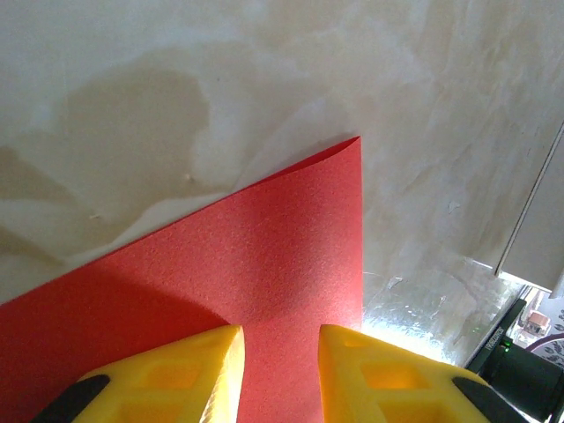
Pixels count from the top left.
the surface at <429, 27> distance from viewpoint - 0.106 meters.
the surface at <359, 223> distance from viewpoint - 0.112 meters.
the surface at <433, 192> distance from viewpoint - 0.149 meters.
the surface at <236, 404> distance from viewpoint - 0.085 meters.
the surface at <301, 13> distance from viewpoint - 0.073 meters.
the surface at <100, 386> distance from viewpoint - 0.061 meters.
